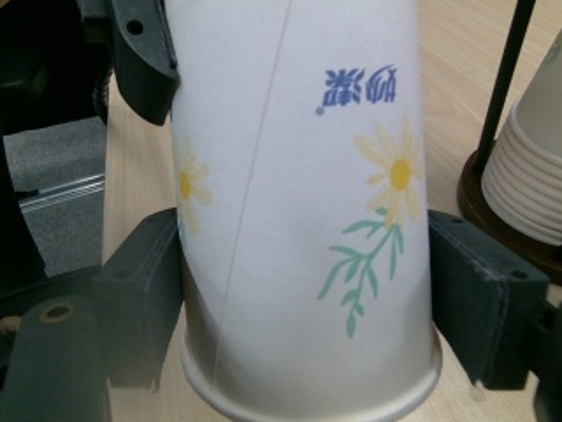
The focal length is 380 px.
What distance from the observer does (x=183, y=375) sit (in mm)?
164

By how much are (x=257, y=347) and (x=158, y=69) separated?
4.9 cm

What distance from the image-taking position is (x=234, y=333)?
0.216ft

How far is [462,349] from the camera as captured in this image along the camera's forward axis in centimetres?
7.2

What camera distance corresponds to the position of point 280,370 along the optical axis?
0.209 feet

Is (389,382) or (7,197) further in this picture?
(7,197)

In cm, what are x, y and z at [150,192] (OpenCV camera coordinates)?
(-8.7, -1.2, 24.8)

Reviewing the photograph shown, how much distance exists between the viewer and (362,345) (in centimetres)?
6.3

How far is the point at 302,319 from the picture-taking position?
0.062 metres

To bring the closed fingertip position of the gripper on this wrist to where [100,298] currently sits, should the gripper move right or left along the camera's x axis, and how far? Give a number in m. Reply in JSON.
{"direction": "left", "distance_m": 0.033}

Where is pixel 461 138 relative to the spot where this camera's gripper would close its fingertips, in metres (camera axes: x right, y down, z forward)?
(0.117, -0.058, 0.149)

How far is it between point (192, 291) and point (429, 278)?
0.147ft

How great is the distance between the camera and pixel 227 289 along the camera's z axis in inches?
2.56

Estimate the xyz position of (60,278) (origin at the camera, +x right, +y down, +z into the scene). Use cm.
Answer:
(-23.2, 7.1, 39.0)

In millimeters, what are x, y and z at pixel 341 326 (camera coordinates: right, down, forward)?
(10, 19, 62)

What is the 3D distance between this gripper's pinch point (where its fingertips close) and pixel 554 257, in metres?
0.139

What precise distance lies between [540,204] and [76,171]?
5.009ft

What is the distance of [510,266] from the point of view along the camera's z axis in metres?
0.065

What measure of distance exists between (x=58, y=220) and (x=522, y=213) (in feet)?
4.448

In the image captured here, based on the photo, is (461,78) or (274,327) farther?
(461,78)

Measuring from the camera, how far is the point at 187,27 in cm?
6.0

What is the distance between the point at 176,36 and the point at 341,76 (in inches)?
1.15

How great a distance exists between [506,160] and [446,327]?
140 millimetres

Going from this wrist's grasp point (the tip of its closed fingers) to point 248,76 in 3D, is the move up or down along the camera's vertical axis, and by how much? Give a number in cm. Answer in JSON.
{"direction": "up", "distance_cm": 2.8}

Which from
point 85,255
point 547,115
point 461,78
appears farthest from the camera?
point 85,255

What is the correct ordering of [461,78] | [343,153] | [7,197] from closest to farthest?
[343,153]
[461,78]
[7,197]

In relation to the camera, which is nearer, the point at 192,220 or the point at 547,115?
the point at 192,220
